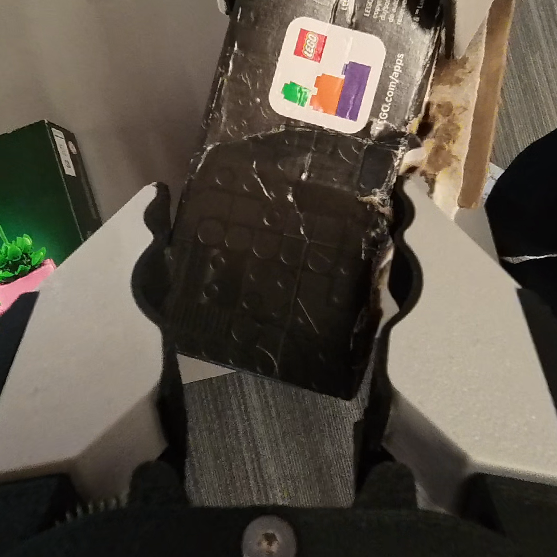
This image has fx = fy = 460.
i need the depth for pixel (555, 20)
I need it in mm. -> Close to 1013 millimeters.
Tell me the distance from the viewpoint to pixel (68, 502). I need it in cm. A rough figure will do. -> Depth: 7 centimeters.
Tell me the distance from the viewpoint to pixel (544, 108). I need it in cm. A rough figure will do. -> About 103 centimeters.
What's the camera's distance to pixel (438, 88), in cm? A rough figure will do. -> It's about 14 centimeters away.
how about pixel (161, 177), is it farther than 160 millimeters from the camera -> Yes
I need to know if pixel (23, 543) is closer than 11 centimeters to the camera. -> Yes
